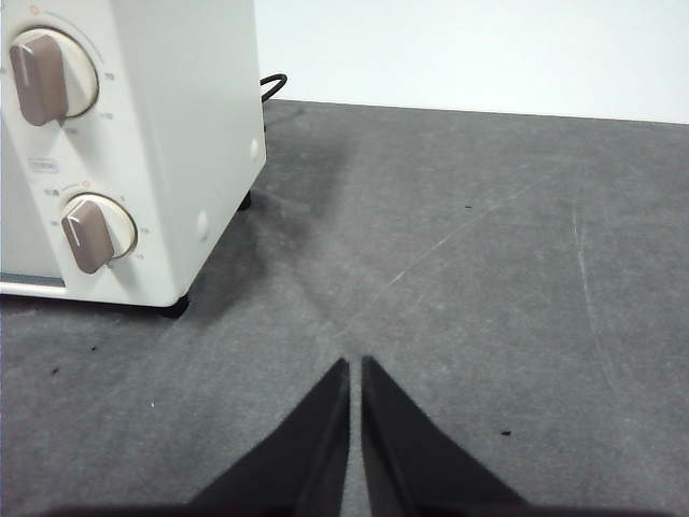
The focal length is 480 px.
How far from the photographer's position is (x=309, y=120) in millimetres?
624

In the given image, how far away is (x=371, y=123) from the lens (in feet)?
2.04

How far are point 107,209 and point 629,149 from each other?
56.8cm

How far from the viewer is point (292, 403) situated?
255mm

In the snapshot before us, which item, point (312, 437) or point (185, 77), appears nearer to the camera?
point (312, 437)

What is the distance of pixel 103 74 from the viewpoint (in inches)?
7.95

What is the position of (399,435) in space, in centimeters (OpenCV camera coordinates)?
(0.8, 3.0, 8.3)

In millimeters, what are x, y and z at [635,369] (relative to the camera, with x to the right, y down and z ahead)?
(163, 65, 282)

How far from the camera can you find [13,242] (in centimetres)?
26.2

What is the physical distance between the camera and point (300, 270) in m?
0.35

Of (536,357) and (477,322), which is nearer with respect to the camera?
(536,357)

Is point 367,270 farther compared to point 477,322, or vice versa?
point 367,270

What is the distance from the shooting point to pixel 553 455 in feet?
0.77

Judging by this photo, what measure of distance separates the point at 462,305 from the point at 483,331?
0.03 m

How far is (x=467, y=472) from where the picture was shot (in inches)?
2.86

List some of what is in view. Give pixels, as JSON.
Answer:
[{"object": "power cord", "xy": [282, 79]}]

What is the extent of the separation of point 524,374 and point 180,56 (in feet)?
0.82

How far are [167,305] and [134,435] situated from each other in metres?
0.07
